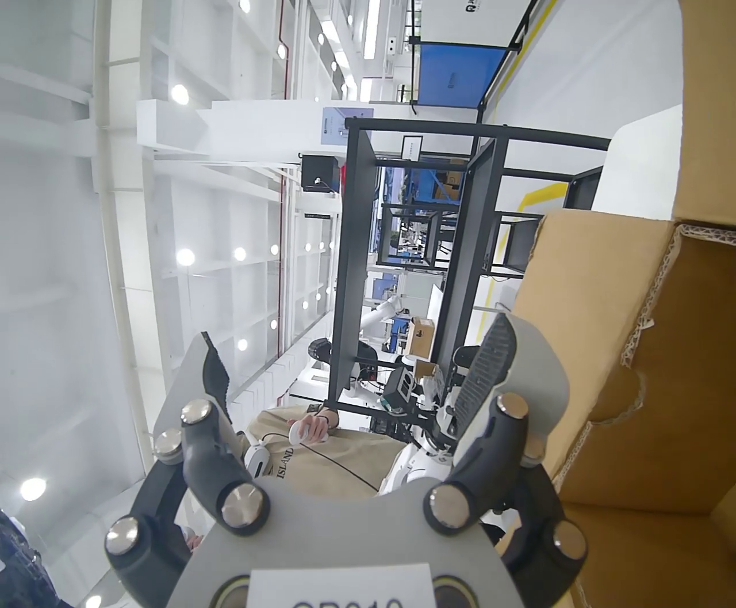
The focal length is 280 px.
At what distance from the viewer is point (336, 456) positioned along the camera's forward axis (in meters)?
0.908

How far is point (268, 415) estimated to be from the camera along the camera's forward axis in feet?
3.486

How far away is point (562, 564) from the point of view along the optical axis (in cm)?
6.1

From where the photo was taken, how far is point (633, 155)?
377 mm

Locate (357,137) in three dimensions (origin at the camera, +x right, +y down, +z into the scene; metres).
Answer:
(0.004, -0.378, 0.624)

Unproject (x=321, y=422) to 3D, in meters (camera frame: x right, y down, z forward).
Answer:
(-0.120, 0.411, 0.963)

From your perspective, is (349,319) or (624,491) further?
(349,319)

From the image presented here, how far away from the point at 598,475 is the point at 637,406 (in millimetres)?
65

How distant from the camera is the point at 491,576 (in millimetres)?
50

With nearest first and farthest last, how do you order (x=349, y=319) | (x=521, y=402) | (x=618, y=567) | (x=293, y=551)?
(x=293, y=551), (x=521, y=402), (x=618, y=567), (x=349, y=319)

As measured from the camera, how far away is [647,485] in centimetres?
19.4

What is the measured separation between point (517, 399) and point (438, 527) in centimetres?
3.9

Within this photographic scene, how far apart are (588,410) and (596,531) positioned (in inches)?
4.03

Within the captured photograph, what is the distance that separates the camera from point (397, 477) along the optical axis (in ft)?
1.575

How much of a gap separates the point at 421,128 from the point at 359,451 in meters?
0.951

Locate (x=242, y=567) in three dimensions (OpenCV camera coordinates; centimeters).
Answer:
(-2.1, 4.9, 5.0)

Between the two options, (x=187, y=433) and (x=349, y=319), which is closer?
(x=187, y=433)

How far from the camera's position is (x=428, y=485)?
0.063 m

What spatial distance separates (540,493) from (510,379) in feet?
0.105

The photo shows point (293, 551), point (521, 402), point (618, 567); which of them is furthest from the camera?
point (618, 567)

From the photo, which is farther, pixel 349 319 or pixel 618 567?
pixel 349 319

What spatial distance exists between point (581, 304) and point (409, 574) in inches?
9.45

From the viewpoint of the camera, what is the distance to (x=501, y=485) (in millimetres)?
63
